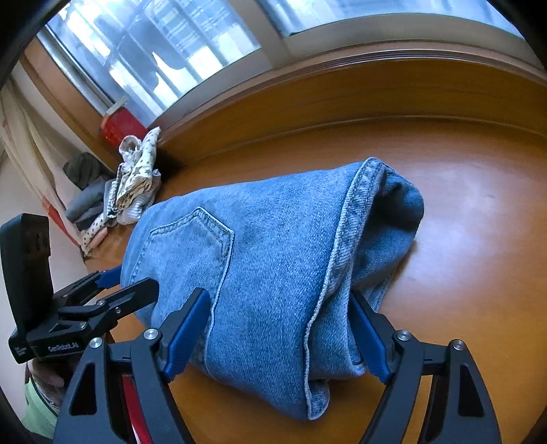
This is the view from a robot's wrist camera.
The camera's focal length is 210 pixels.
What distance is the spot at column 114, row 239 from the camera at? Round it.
52 cm

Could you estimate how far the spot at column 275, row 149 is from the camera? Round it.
29 cm

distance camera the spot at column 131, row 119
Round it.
52 cm

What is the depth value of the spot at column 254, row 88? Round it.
26 cm

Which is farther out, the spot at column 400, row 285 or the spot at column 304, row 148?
The spot at column 304, row 148

